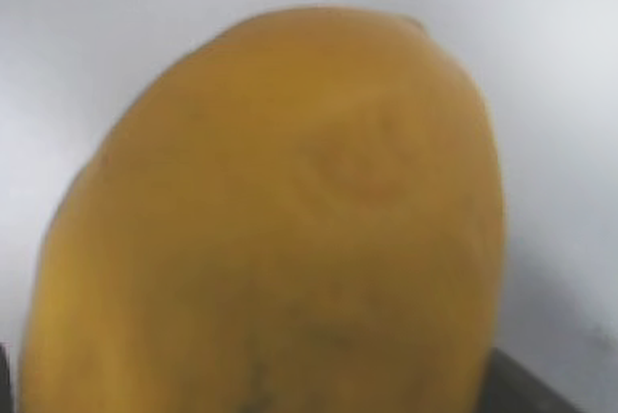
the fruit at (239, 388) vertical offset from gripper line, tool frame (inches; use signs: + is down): -1.0
